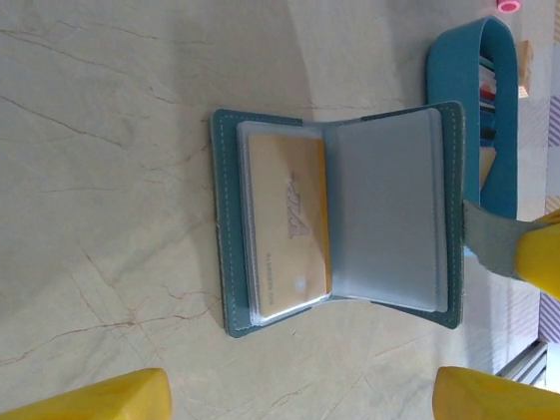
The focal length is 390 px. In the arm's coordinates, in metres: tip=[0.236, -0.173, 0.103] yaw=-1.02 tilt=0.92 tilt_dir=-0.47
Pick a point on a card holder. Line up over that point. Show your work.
Card holder: at (227, 147)
Going straight down, the gripper lands at: (132, 329)
Gap right in the image ≈ 0.041 m
Gap up in the image ≈ 0.075 m
Image right, in the arm's axes = (cos(yaw), sin(yaw)) = (cos(-1.02), sin(-1.02)) = (0.523, -0.852)
Image up, in the arm's axes = (-sin(yaw), cos(yaw)) = (0.852, 0.523)
Move = gap right · image right + gap up · image up = 0.041 · (0.523, -0.852) + 0.075 · (0.852, 0.523) = (0.085, 0.004) m
Target = tip + move = (0.236, -0.173) + (0.085, 0.004) = (0.321, -0.169) m
Length of the move = √(0.085² + 0.004²) = 0.085 m
Lined up to begin with (within 0.02 m)? 0.085 ≥ 0.02, so no
